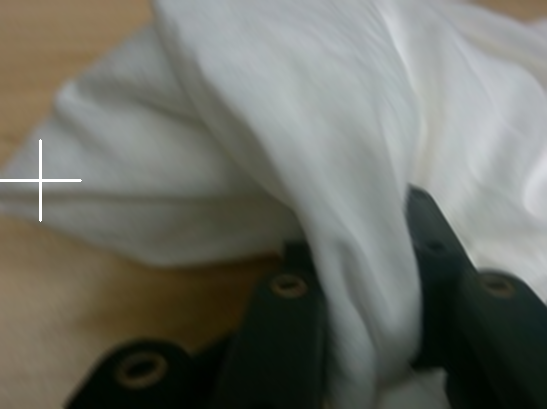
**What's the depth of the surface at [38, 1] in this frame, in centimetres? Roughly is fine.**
roughly 25 cm

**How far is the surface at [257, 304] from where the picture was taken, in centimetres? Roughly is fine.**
roughly 7 cm

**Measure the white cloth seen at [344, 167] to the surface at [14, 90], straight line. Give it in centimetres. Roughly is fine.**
roughly 19 cm

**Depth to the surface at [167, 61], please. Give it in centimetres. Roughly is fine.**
roughly 9 cm

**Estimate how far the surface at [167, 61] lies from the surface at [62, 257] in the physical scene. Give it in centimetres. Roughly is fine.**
roughly 10 cm

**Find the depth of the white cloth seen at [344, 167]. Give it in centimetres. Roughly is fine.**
roughly 8 cm

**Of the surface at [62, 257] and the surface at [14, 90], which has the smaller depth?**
the surface at [62, 257]

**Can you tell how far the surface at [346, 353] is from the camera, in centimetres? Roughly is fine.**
roughly 8 cm

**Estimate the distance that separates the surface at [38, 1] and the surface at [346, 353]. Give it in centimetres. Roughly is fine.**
roughly 27 cm

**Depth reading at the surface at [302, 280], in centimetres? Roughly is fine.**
roughly 8 cm

